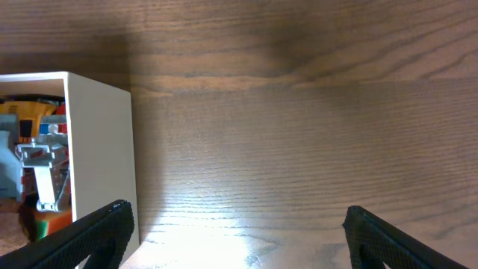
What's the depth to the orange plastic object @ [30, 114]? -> 232 millimetres
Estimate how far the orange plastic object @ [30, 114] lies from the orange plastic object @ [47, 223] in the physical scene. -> 105 millimetres
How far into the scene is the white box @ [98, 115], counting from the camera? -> 226 millimetres
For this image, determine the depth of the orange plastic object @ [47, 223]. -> 217 millimetres
